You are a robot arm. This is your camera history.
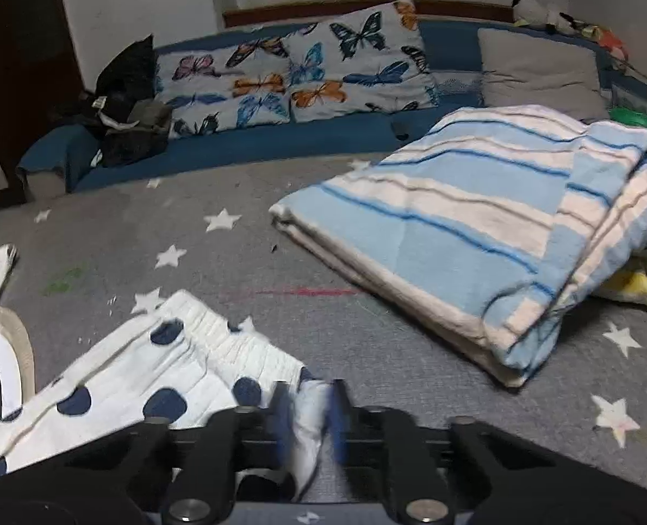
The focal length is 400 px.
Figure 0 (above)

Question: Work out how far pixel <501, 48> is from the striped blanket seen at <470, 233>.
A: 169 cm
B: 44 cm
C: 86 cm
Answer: A

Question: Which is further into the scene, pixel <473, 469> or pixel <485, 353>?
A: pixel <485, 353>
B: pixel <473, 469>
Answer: A

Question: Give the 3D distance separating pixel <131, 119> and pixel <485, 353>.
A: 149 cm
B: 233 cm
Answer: A

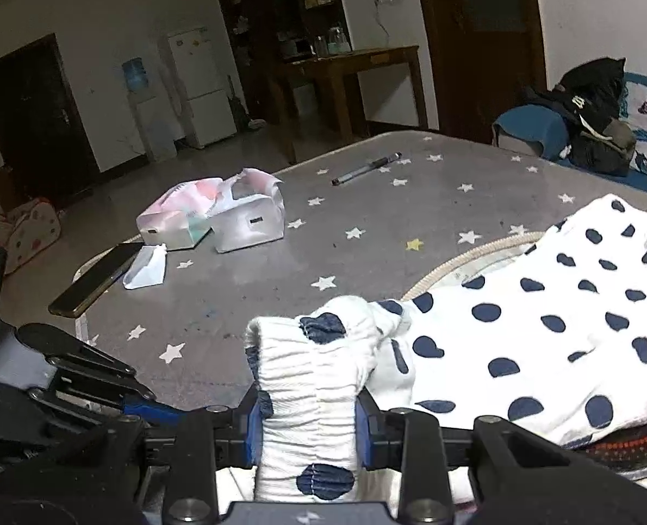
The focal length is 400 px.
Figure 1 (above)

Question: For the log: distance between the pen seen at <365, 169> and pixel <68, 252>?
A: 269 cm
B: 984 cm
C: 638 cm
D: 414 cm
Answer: A

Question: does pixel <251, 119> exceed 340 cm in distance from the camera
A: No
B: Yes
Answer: B

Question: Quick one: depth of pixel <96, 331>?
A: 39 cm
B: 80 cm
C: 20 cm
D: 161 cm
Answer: A

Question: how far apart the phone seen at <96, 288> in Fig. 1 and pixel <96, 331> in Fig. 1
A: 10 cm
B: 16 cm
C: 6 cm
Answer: A

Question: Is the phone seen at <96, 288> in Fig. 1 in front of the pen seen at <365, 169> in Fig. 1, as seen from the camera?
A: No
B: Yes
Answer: B

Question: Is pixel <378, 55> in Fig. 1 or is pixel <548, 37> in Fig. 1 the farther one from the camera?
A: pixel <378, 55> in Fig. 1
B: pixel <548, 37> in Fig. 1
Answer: A

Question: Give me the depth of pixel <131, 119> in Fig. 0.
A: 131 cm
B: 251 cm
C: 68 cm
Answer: A

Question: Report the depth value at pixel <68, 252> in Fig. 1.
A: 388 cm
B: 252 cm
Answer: B

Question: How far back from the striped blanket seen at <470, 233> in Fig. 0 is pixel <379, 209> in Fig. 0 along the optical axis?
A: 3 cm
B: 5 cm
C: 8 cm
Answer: B

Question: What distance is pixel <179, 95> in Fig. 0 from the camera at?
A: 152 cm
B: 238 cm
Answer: A

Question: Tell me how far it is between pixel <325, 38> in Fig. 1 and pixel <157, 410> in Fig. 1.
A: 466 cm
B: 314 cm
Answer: B

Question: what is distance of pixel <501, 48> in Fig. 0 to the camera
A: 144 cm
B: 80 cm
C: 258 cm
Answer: A

